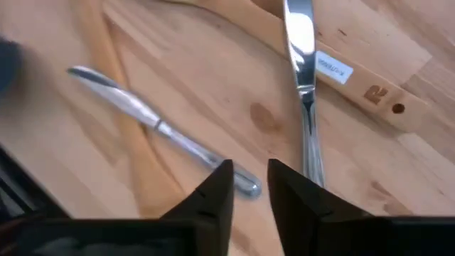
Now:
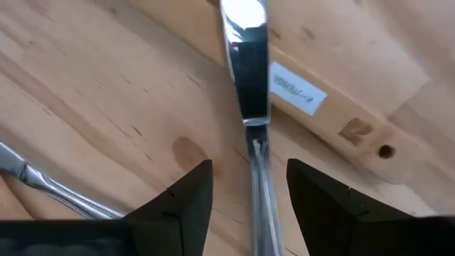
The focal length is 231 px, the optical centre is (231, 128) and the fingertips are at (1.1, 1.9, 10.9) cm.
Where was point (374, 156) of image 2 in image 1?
[389, 111]
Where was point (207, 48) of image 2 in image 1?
[276, 46]
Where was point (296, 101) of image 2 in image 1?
[333, 75]
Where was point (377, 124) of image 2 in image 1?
[391, 88]
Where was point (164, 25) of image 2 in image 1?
[248, 33]
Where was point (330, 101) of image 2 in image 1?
[356, 74]
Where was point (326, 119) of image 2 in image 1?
[354, 86]
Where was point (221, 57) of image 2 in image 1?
[284, 51]
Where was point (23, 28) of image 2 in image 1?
[165, 40]
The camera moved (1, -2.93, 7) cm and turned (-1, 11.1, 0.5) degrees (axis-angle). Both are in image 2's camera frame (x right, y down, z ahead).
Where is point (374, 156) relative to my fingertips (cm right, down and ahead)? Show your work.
Match in image 1: (389, 111)
Lens distortion: small
With the camera's turn undone = (389, 111) rotated by (1, -11.1, -0.5) degrees = (330, 108)
Parallax in y = 108 - 156 = -48 px
Pixels from centre = 108 - 128 = -20 px
Depth = (focal length * move down - pixels from centre * move ahead) / parallax = (231 * (-2.93) - (-20) * 7) / (-48) = (-676.83 - (-140)) / (-48) = -536.83 / (-48) = 11.2 cm
Right of the camera = (x - centre x) * depth / focal length = (374 - 231) * 11.2 / 231 = 6.9 cm
Down from the camera = (y - centre y) * depth / focal length = (156 - 128) * 11.2 / 231 = 1.4 cm
Offset = (right, down, depth) - fingertips = (6.9, 1.4, 11.2) - (1.1, 1.9, 10.9) = (5.8, -0.5, 0.3) cm
Would closing now pinch that exact spot? no
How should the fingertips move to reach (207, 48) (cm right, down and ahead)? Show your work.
Match in image 1: (276, 46)
Lens distortion: small
With the camera's turn undone = (276, 46) rotated by (1, -11.1, -0.5) degrees = (230, 43)
Parallax in x = 230 - 207 = 23 px
Pixels from centre = 230 - 231 = -1 px
Depth = (focal length * move right - pixels from centre * move ahead) / parallax = (231 * 1 - (-1) * 7) / 23 = (231 - (-7)) / 23 = 238 / 23 = 10.3 cm
Right of the camera = (x - centre x) * depth / focal length = (207 - 231) * 10.3 / 231 = -1.1 cm
Down from the camera = (y - centre y) * depth / focal length = (48 - 128) * 10.3 / 231 = -3.6 cm
Offset = (right, down, depth) - fingertips = (-1.1, -3.6, 10.3) - (1.1, 1.9, 10.9) = (-2.2, -5.5, -0.6) cm
Would closing now pinch that exact spot? no
